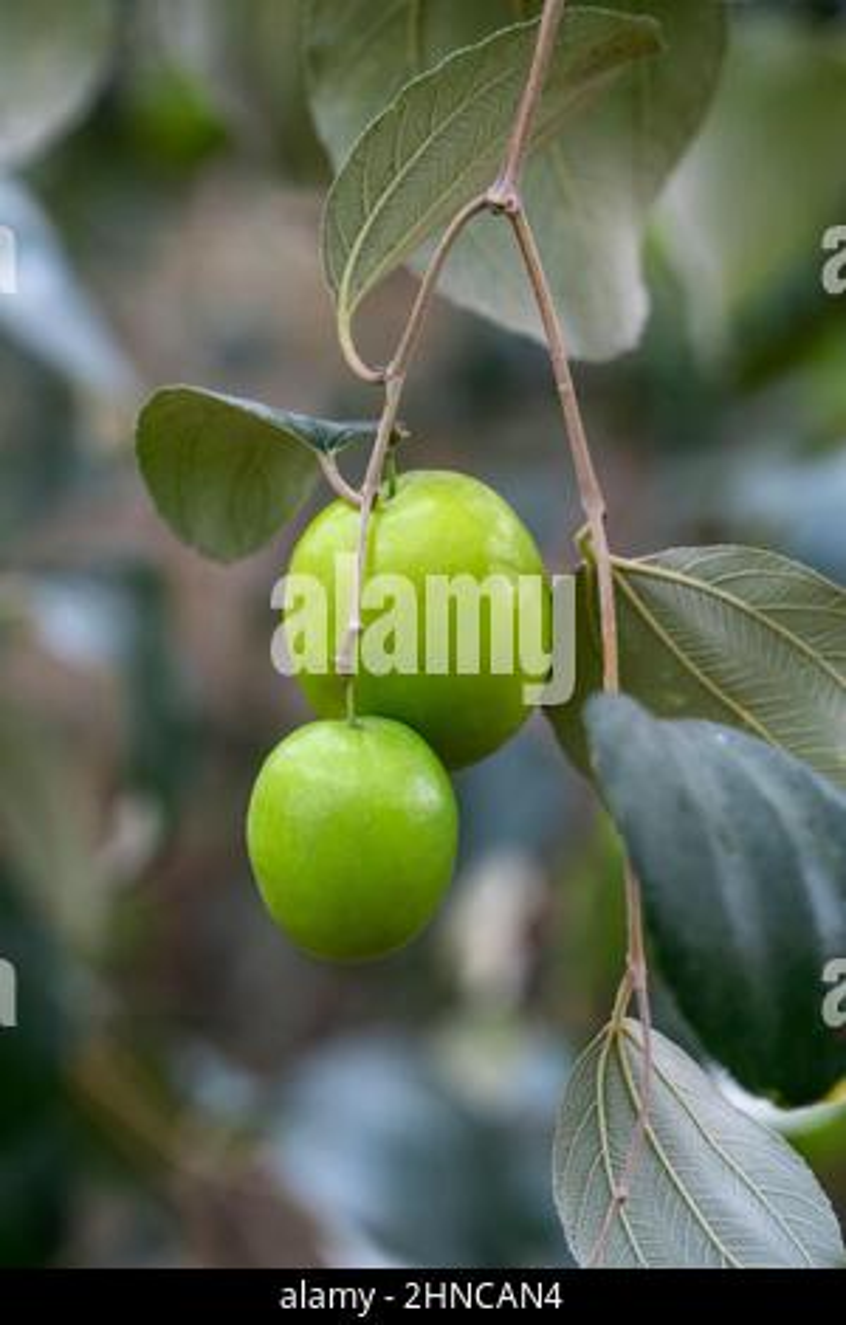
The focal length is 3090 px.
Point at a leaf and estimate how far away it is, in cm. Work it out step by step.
Pixel: (458, 142)
Edge pixels: (325, 257), (618, 15)
Apparent span = √((618 − 325)² + (257 − 15)²) = 380 px
Actual span ≈ 5.8 cm
Depth = focal length × actual span ÷ apparent span = 3090 × 5.8 ÷ 380 = 47.2 cm
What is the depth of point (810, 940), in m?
0.406
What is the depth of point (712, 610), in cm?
47.6
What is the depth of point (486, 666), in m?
0.443
